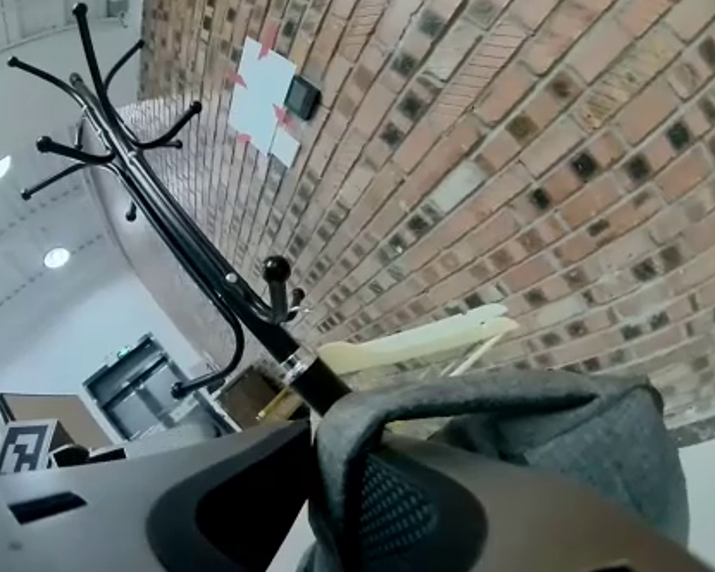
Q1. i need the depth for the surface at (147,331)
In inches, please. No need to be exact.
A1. 154 inches

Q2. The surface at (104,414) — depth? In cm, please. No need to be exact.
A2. 315 centimetres

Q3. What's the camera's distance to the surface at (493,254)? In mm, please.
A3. 537 millimetres

